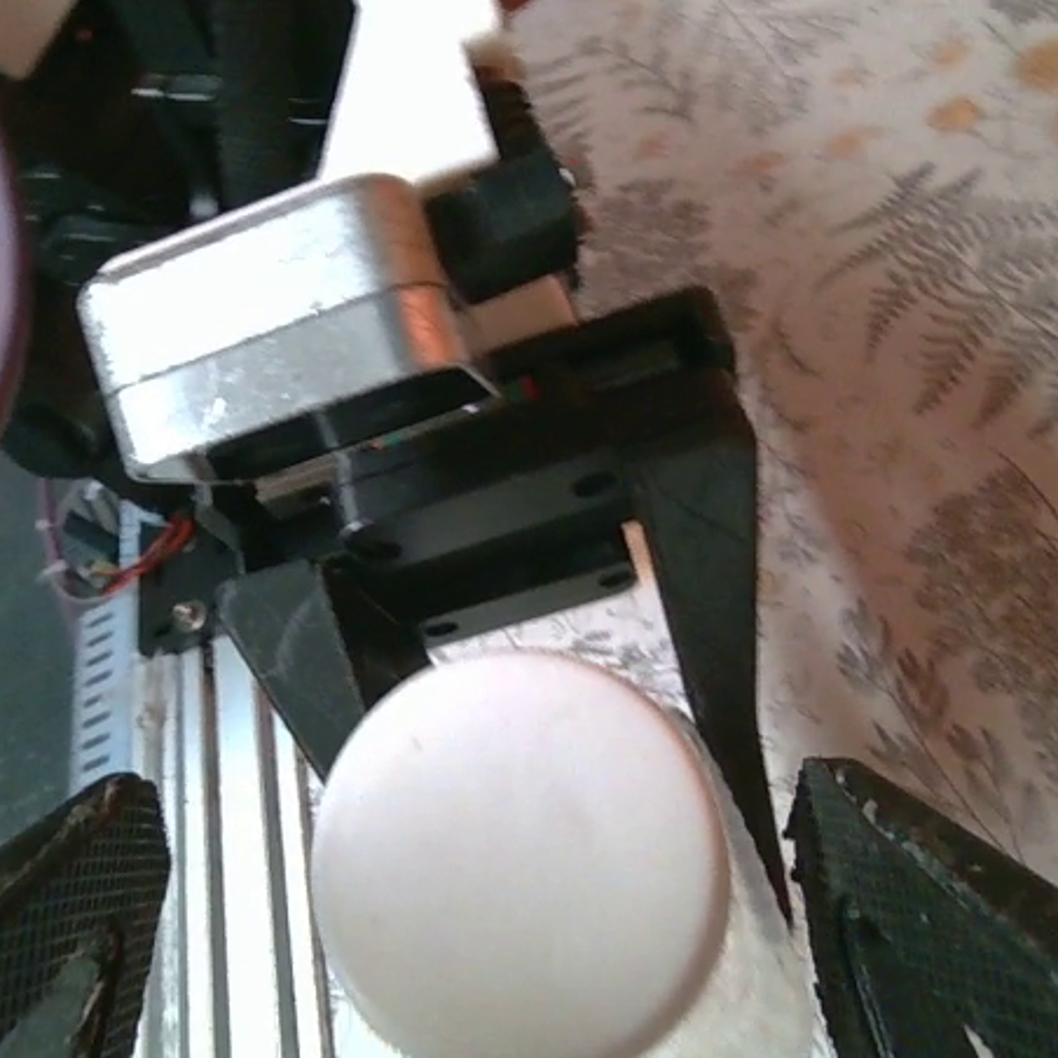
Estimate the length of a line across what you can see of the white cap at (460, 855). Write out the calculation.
Real span: about 3.8 cm
Edge pixels: (314, 855), (726, 855)
Span in pixels = 726 - 314 = 412 px
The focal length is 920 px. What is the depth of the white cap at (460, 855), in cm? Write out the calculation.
Depth = focal length * real span / span in pixels = 920 * 3.8 / 412 = 8.5 cm
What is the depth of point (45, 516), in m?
0.522
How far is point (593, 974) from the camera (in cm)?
7.6
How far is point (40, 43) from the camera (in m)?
0.210
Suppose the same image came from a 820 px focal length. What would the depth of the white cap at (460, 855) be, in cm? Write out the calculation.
Depth = focal length * real span / span in pixels = 820 * 3.8 / 412 = 7.6 cm
